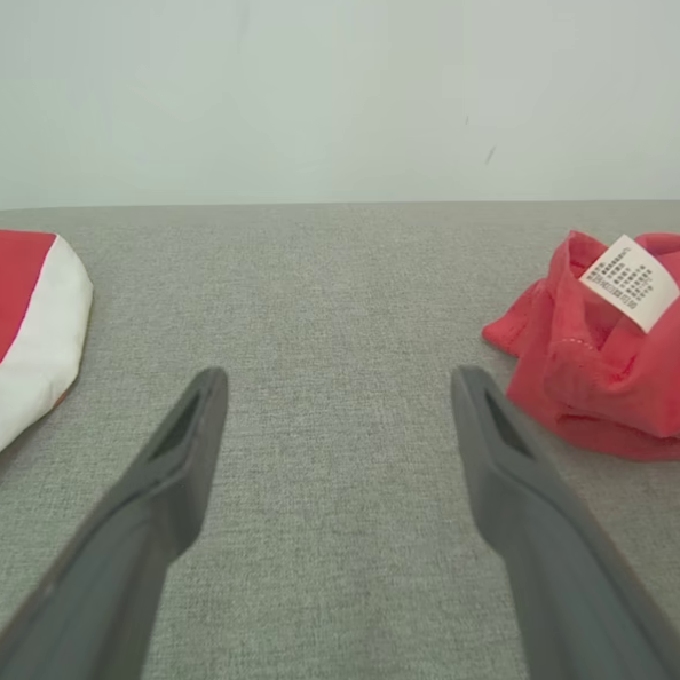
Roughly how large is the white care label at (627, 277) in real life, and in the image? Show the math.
Actual span: about 3.2 cm
Endpoints: (602, 256), (665, 308)
Apparent span = sqrt((665 - 602)^2 + (308 - 256)^2) = 82 px
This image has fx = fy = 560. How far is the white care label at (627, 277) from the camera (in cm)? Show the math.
Distance from the camera = focal length * actual span / apparent span = 560 * 3.2 / 82 = 21.9 cm
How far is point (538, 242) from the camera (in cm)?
40.1
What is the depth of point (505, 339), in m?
0.280
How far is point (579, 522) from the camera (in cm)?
7.4
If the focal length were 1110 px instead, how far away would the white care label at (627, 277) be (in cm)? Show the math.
Distance from the camera = focal length * actual span / apparent span = 1110 * 3.2 / 82 = 43.3 cm
